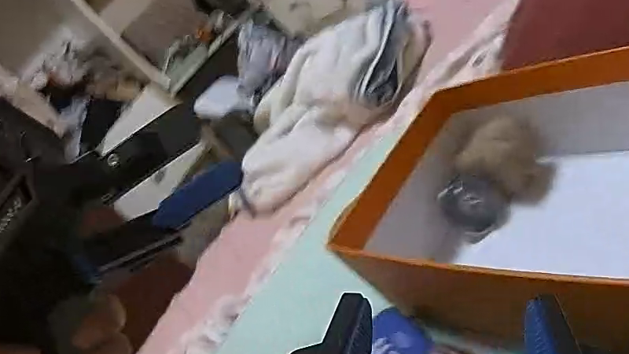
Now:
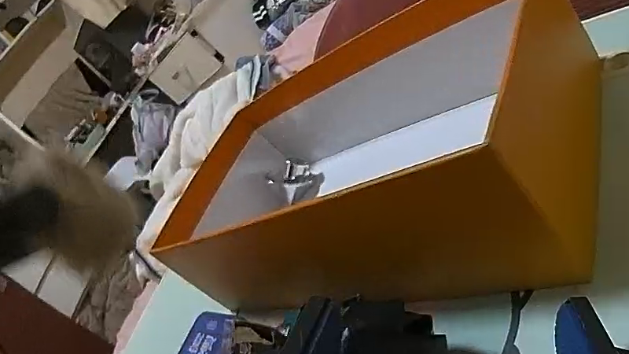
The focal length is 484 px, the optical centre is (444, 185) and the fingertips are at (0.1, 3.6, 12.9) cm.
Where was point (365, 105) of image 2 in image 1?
[599, 118]
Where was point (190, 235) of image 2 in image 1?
[373, 242]
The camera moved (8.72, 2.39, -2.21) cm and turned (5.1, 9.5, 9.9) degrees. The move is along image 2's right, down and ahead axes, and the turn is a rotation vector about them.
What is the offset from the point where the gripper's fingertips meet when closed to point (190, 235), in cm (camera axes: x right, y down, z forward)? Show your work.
Same point in image 1: (373, 242)
Lens distortion: too large to triangulate
Depth by eye: about 27.3 cm
Right of the camera: about -15.9 cm
Down from the camera: about 3.2 cm
Offset = (right, down, depth) - fingertips = (-15.9, 3.2, 27.3) - (0.1, 3.6, 12.9) = (-16.0, -0.4, 14.4) cm
If I closed now, would that point be between the fingertips? no
